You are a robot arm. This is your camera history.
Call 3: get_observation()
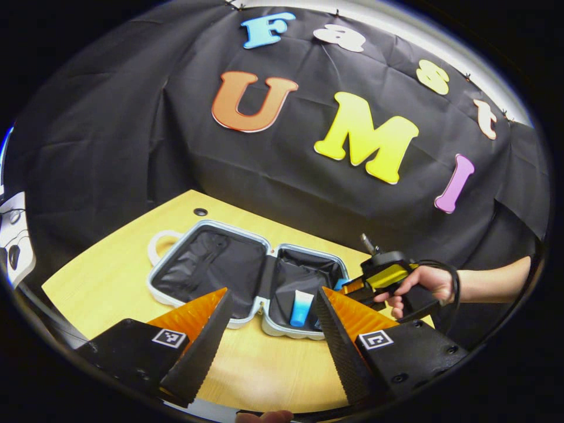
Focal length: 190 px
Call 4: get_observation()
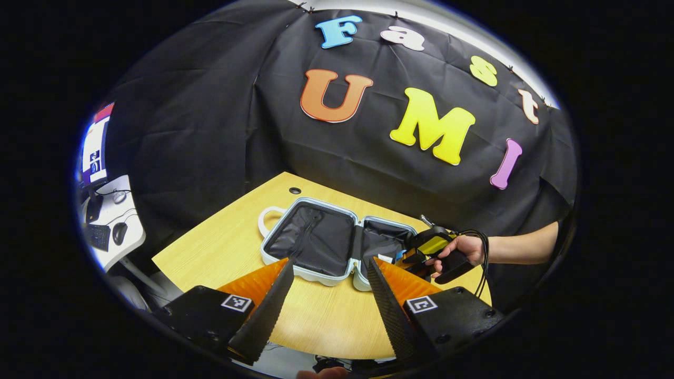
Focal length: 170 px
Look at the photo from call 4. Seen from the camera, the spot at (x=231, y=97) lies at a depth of 21.8in.
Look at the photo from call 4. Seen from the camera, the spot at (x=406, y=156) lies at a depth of 25.7in.
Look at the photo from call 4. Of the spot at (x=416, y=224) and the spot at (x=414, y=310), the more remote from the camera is the spot at (x=416, y=224).
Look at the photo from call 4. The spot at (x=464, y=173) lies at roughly 23.7in from the camera.
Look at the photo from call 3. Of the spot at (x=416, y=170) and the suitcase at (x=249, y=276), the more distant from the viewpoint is the spot at (x=416, y=170).
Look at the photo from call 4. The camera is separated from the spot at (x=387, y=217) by 28.2in.
